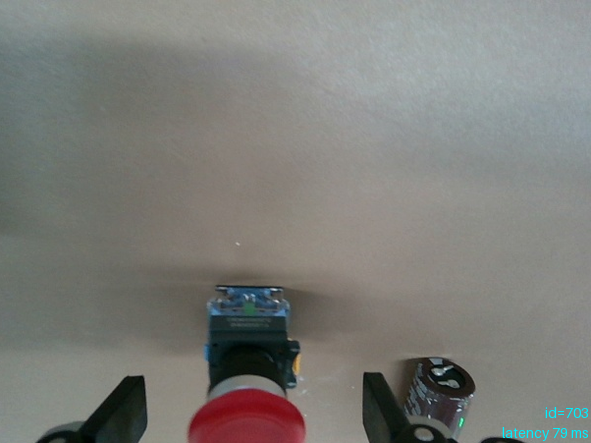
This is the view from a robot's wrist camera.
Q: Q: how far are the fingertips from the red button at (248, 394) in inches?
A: 1.8 in
